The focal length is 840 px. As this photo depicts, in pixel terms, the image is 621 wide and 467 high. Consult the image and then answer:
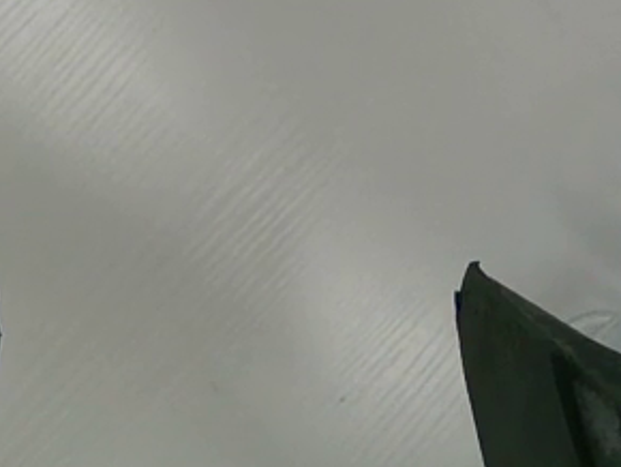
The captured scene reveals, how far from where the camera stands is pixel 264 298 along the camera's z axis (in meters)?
0.381

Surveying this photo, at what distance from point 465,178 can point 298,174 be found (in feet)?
0.251

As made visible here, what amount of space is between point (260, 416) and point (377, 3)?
0.196 meters

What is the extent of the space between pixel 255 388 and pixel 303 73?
0.472ft

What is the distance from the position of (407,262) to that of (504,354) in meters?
0.261

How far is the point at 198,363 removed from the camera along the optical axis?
1.239ft

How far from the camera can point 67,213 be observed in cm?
37.4

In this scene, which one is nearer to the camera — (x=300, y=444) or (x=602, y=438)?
(x=602, y=438)

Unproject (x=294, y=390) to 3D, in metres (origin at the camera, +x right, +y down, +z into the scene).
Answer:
(-0.008, 0.070, 0.381)

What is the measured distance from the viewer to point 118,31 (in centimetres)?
37.6

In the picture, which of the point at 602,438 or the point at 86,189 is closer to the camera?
the point at 602,438

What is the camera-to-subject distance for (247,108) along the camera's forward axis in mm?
381

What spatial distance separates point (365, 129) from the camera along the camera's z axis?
38.5cm

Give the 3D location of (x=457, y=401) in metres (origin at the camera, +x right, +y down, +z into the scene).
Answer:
(0.065, 0.075, 0.387)

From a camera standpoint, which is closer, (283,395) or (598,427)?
(598,427)

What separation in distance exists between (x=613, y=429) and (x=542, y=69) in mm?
328

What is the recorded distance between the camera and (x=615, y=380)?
0.099 metres

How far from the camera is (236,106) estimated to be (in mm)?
380

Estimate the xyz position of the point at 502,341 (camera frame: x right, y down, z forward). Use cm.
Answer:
(2.8, 1.6, 12.7)

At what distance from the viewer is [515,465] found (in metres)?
0.122

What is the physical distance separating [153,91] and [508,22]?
0.168m
